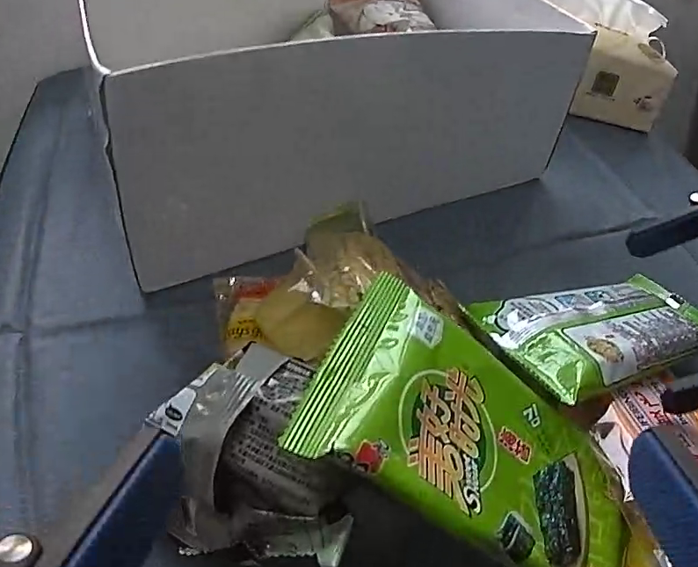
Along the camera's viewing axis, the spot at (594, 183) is 38.0 cm out.
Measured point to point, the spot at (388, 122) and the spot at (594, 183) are 20.5 cm apart.
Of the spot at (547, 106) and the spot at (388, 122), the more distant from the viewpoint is the spot at (547, 106).
